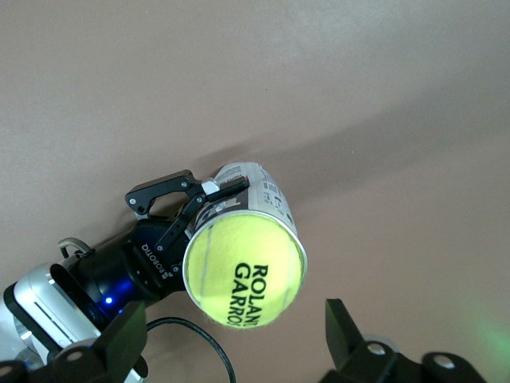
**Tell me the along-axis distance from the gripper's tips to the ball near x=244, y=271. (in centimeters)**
1.6cm along the approach axis.

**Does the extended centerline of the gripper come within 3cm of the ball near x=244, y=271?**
yes

